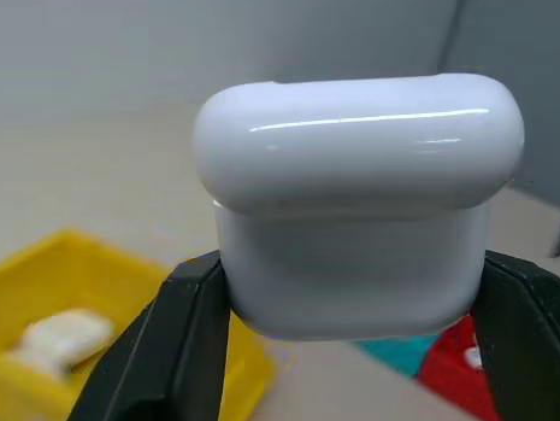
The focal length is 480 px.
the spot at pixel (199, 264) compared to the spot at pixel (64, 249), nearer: the spot at pixel (199, 264)
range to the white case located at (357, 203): 7.1 centimeters
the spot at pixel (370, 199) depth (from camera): 7.1 centimeters
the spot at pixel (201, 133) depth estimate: 7.4 centimeters
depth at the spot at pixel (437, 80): 7.3 centimeters
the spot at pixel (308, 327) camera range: 8.8 centimeters
